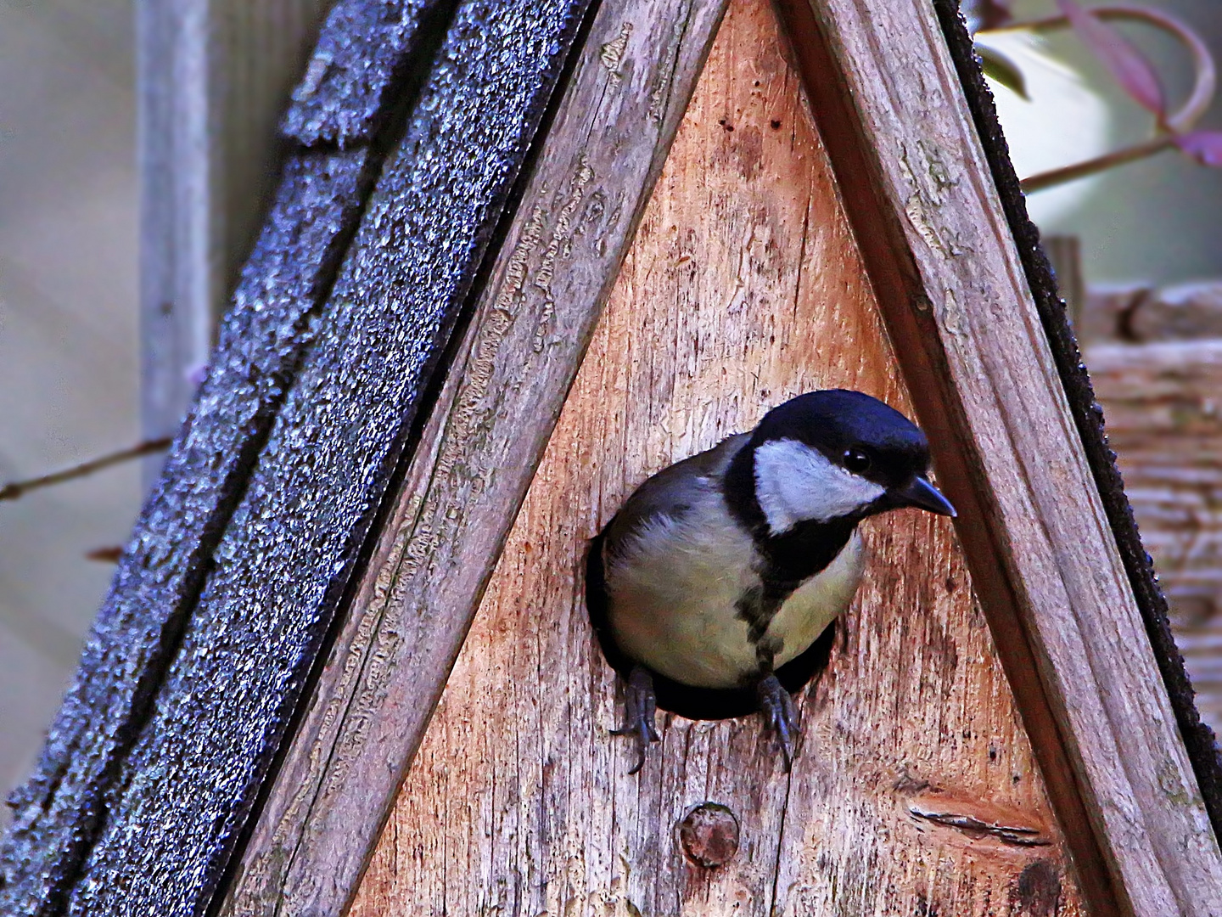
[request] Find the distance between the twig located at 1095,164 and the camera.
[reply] The camera is separated from the twig located at 1095,164 by 455 millimeters.
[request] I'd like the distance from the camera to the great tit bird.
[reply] The distance between the camera and the great tit bird comes out to 346 millimeters.
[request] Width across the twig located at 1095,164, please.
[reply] To fit around the twig located at 1095,164, the fingers should spread 3 millimeters.
